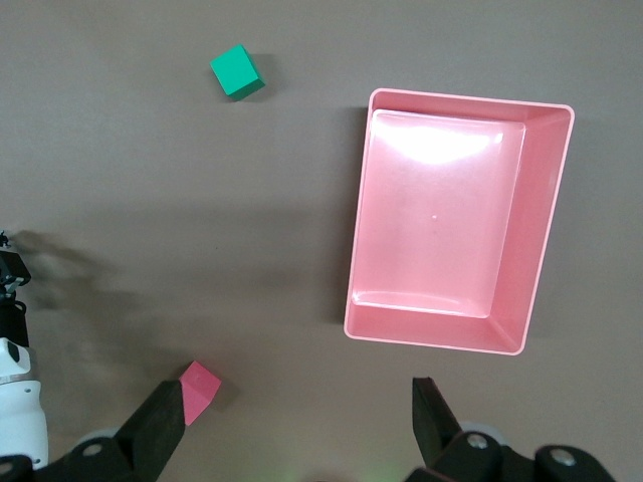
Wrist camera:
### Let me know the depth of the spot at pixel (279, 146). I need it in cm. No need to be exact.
Judging by eye, the spot at pixel (279, 146) is 57 cm from the camera.

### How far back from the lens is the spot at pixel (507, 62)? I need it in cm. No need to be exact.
The camera sees the spot at pixel (507, 62) at a depth of 53 cm.

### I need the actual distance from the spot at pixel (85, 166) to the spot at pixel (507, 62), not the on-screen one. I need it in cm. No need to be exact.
Between the spot at pixel (85, 166) and the spot at pixel (507, 62), the distance is 64 cm.

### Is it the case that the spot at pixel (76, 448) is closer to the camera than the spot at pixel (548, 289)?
Yes

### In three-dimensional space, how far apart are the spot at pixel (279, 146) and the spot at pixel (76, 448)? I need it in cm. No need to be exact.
Measured in 3D, the distance from the spot at pixel (279, 146) to the spot at pixel (76, 448) is 51 cm.

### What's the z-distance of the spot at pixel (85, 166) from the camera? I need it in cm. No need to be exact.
Seen from the camera, the spot at pixel (85, 166) lies at a depth of 60 cm.

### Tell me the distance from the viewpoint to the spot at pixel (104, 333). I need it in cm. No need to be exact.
The spot at pixel (104, 333) appears at a camera distance of 66 cm.

